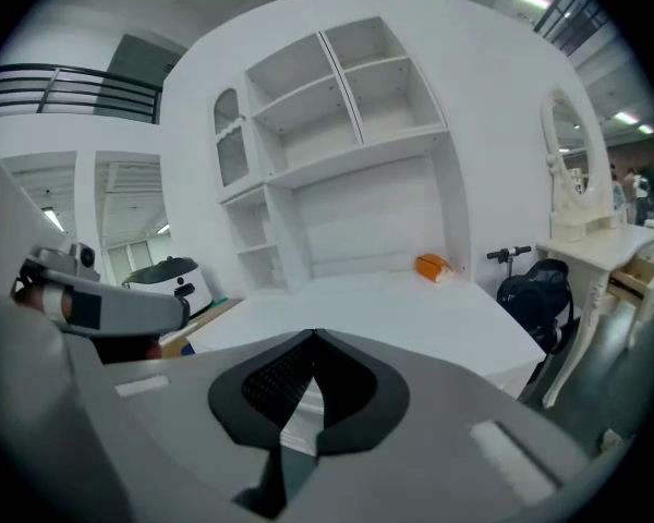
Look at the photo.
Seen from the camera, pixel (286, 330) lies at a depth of 0.469m.
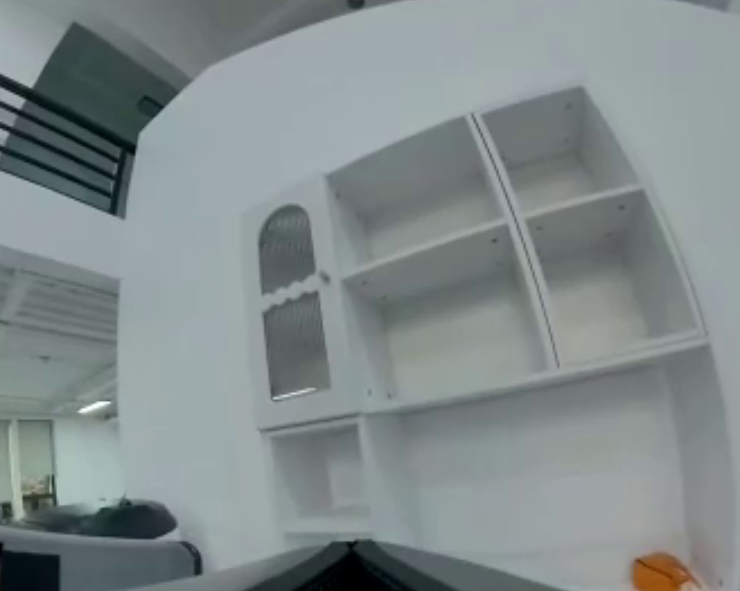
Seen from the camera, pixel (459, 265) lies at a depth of 0.823m.
